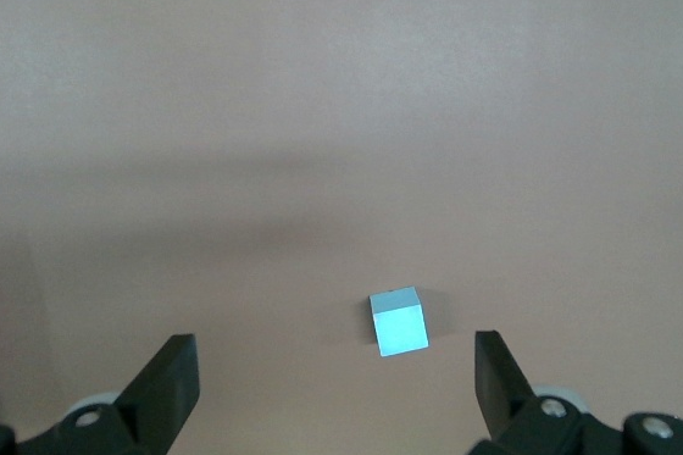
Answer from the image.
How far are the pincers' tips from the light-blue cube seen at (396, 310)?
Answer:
~0.447 metres.
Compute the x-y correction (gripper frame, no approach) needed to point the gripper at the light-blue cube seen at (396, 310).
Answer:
Right: 0.050 metres, down: 0.170 metres.
